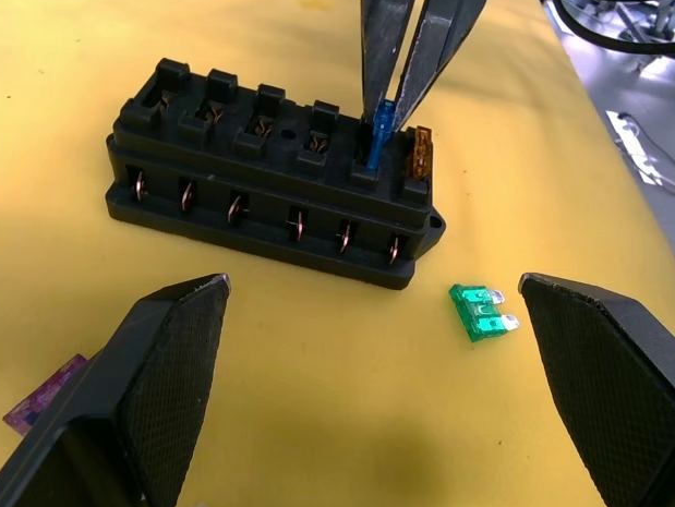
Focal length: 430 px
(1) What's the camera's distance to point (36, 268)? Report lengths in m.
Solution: Point (36, 268) sits about 0.111 m away.
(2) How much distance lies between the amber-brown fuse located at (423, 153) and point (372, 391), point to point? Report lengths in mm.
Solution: Estimated: 69 mm.
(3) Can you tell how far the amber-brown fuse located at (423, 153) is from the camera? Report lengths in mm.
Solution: Maybe 126 mm.
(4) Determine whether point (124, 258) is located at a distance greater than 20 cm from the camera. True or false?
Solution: False.
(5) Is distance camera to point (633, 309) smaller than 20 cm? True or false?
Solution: True.
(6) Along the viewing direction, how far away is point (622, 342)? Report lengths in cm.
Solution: It's roughly 6.7 cm from the lens.
